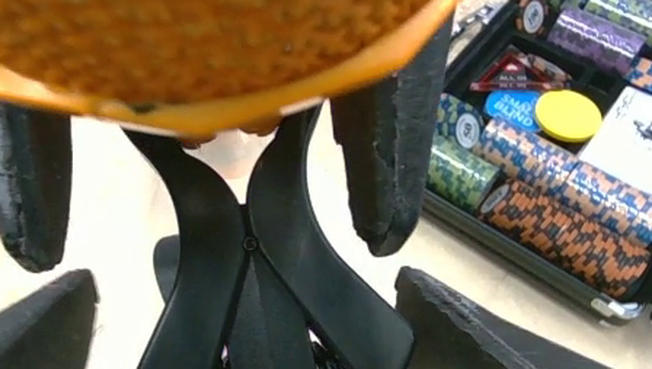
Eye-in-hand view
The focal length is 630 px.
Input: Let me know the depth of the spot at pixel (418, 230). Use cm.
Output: The camera is 49.1 centimetres from the spot at pixel (418, 230).
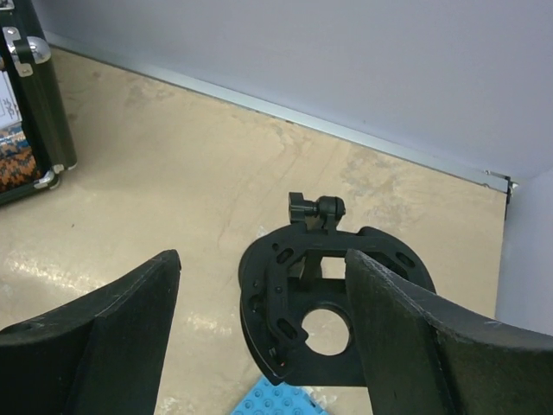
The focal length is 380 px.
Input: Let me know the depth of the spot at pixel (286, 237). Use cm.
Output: The camera is 21.3 centimetres from the spot at pixel (286, 237).
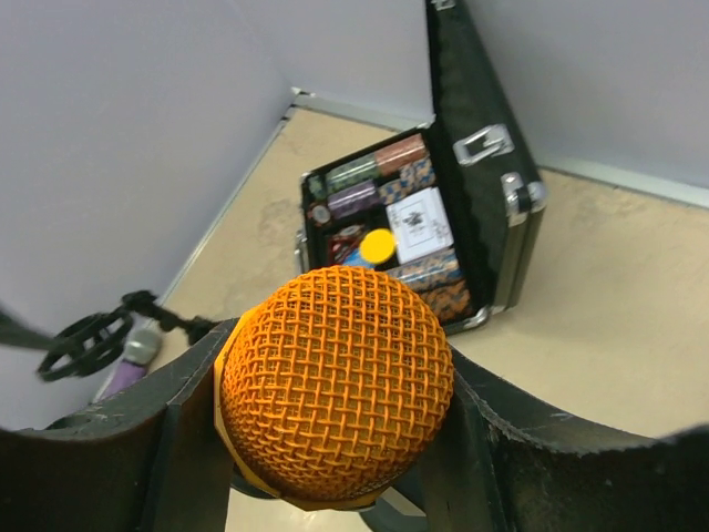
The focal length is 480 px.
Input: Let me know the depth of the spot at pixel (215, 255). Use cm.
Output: The camera is 78.9 centimetres from the spot at pixel (215, 255).
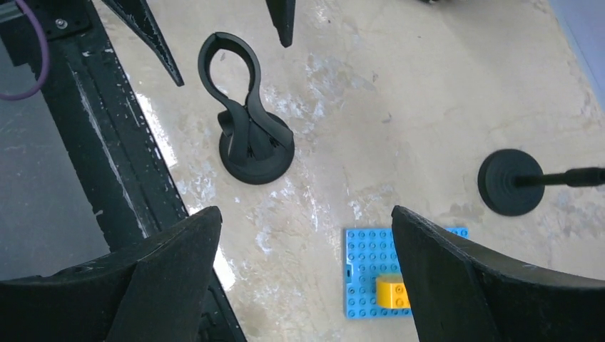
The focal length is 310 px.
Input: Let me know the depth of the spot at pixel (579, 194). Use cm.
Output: The camera is 51.9 centimetres from the spot at pixel (579, 194).
